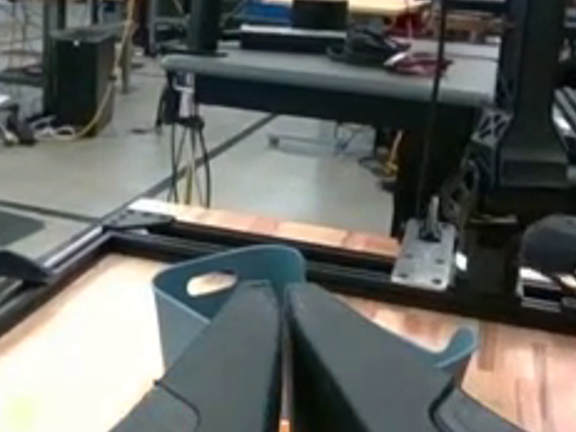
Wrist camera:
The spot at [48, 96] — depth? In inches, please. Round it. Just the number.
180

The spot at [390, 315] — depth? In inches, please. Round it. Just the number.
29

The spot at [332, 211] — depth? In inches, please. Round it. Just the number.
137

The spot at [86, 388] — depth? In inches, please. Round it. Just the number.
22

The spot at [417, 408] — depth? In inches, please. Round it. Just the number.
3

